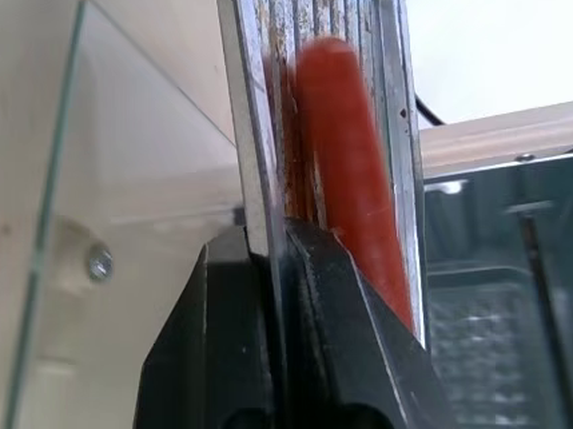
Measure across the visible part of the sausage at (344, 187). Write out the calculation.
Actual span ≈ 1.5 cm
Edge pixels: (321, 192), (387, 178)
Apparent span = sqrt((387 - 321)^2 + (192 - 178)^2) = 67 px
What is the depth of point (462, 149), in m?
0.23
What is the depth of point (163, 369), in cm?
6.2
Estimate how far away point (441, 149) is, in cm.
23.9
